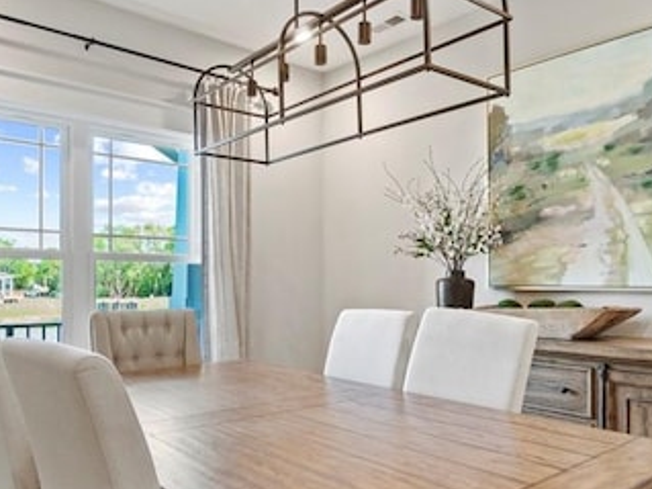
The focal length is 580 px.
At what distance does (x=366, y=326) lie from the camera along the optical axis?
101 inches

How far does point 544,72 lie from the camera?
3.09 m

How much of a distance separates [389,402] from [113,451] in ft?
3.76

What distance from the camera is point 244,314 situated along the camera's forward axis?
12.6 ft

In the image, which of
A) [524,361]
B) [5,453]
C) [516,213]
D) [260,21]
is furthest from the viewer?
[260,21]

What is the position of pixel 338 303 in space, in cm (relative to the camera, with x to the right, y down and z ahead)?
(9, 45, 432)

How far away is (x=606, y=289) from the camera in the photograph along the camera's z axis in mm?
2780

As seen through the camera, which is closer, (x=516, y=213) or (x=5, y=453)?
(x=5, y=453)

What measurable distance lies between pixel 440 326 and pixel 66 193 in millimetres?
2410

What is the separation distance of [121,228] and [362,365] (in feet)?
6.32

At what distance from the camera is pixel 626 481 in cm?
114

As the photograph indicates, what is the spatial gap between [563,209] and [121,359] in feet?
7.50

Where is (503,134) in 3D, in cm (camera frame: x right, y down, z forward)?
(99, -60, 326)

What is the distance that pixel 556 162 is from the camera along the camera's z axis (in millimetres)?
2990

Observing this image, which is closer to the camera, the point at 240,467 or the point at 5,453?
the point at 240,467

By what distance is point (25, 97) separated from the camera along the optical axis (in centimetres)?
324

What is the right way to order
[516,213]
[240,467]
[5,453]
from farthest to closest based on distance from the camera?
[516,213]
[5,453]
[240,467]

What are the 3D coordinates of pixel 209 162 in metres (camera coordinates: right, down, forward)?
(-0.74, -0.51, 3.77)

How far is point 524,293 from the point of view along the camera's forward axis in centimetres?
315

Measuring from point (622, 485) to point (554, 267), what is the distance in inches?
78.2

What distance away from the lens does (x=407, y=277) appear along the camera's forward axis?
12.5 feet

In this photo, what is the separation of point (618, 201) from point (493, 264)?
29.4 inches

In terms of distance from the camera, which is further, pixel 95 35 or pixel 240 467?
pixel 95 35
